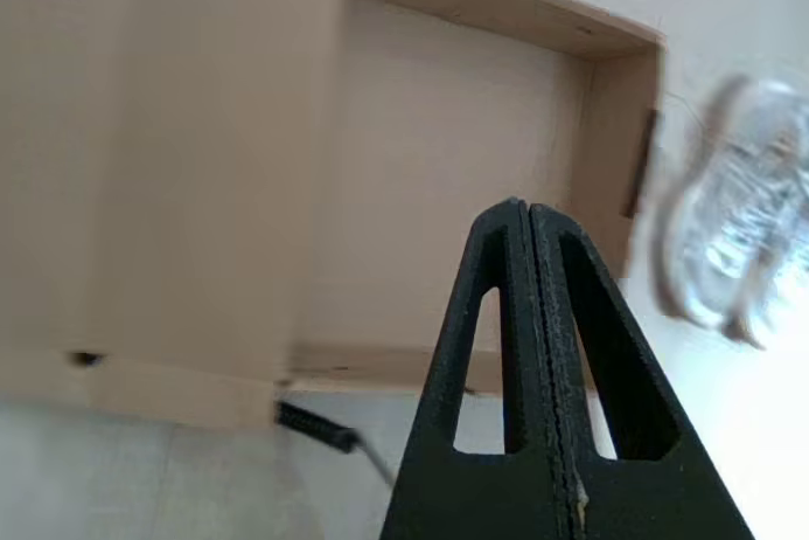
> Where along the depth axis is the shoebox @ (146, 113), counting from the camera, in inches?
It's 23 inches away.
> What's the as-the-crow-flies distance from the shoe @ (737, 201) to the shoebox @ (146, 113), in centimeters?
About 65 centimeters.
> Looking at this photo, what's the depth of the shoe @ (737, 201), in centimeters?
Approximately 89 centimeters.
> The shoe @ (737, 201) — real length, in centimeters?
It's 30 centimeters long.
